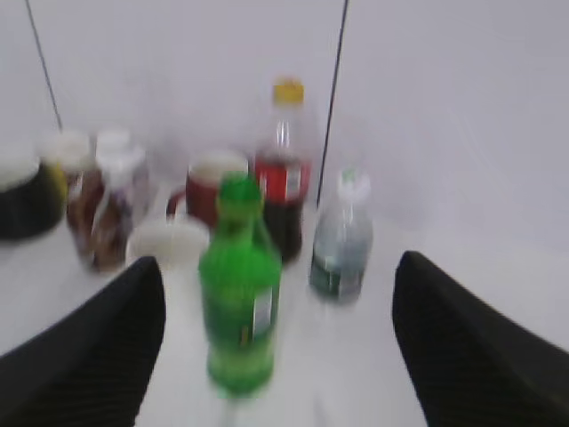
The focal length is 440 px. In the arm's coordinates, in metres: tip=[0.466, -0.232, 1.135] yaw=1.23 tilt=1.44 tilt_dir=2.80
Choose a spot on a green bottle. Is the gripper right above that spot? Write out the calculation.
Green bottle: pixel (240, 266)
Going straight down, the gripper lands: below the picture
Gap right in the picture ≈ -0.024 m
Gap up in the picture ≈ 0.167 m
Picture right, in the arm's axes = (cos(yaw), sin(yaw)) = (cos(1.23), sin(1.23)) = (0.334, 0.942)
Picture up, in the arm's axes = (-sin(yaw), cos(yaw)) = (-0.942, 0.334)
Move = gap right × picture right + gap up × picture up = -0.024 × (0.334, 0.942) + 0.167 × (-0.942, 0.334) = (-0.165, 0.033) m
Goal = tip + move = (0.466, -0.232) + (-0.165, 0.033) = (0.301, -0.199) m
Length of the move = √((-0.165)² + 0.033²) = 0.168 m
Lined up (within 0.02 m)? 0.168 ≥ 0.02, so no
